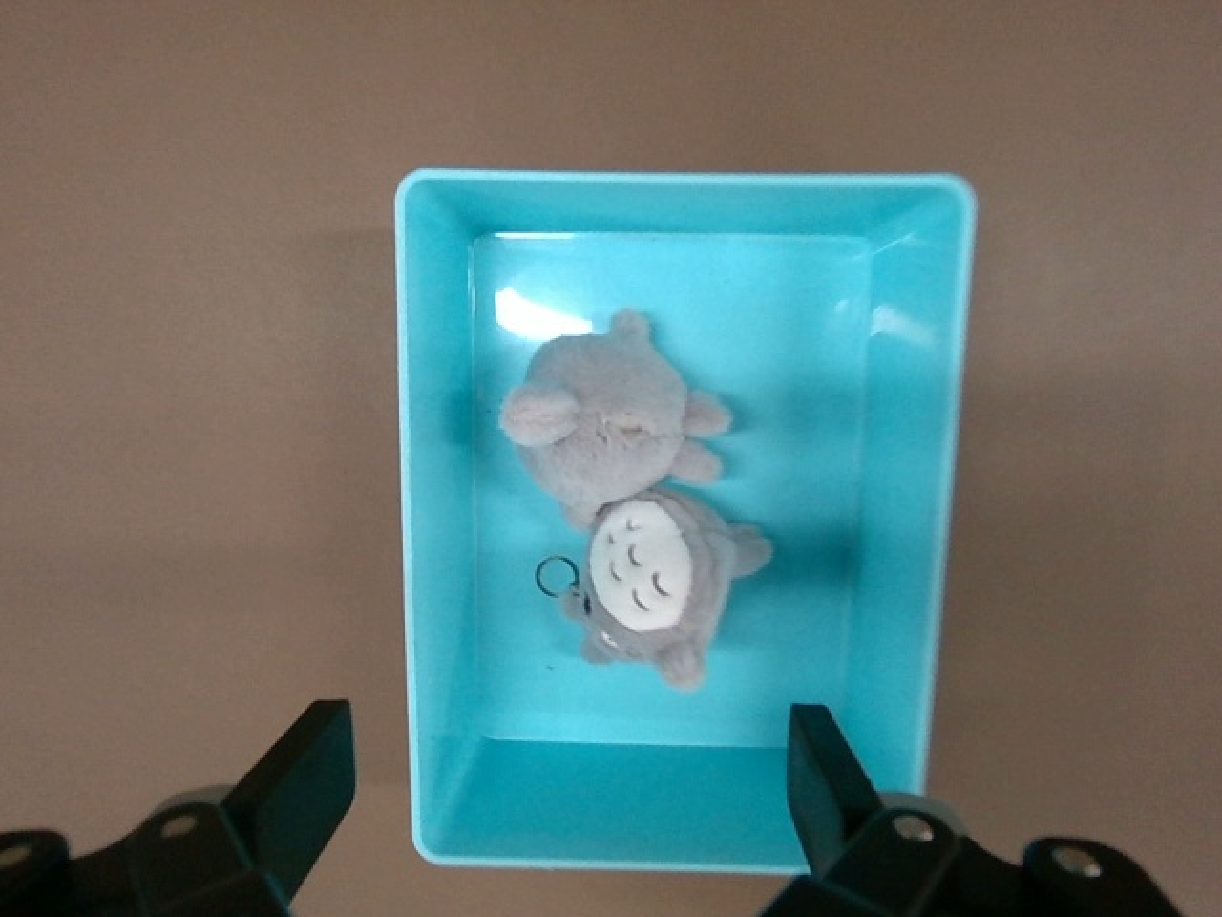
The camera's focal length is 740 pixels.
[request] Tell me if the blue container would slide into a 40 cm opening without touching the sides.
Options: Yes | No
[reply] Yes
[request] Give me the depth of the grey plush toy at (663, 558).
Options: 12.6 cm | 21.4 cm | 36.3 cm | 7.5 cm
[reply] 36.3 cm
